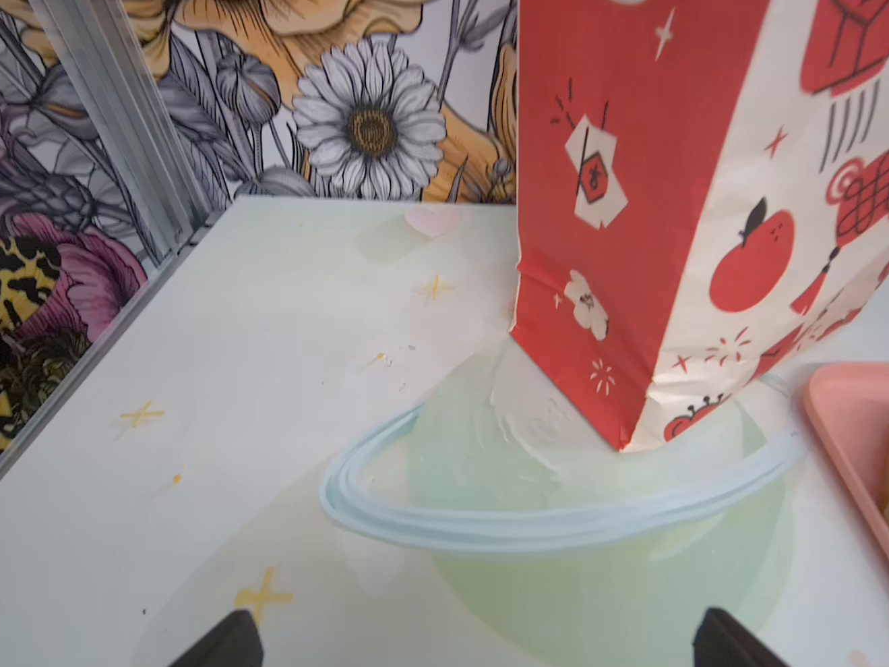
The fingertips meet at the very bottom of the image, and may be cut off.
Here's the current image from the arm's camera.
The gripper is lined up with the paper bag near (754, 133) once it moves 0.079 m to the right and 0.088 m up.
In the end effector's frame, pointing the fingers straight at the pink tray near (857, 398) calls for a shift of 0.216 m to the right and 0.038 m down.
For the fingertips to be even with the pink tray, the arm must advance 0.166 m.
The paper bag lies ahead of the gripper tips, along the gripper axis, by 0.085 m.
